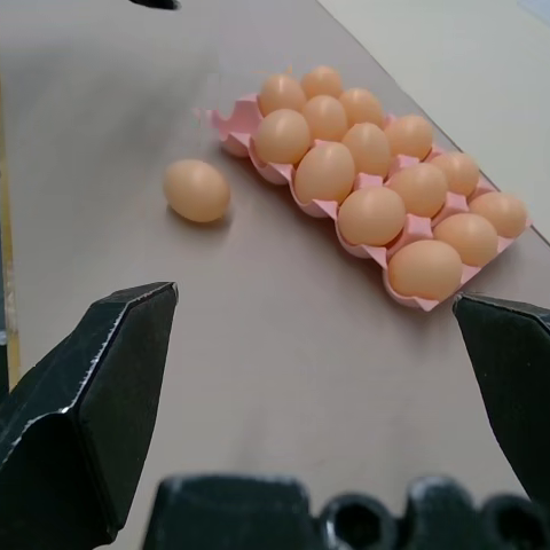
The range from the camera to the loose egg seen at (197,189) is 11 in.
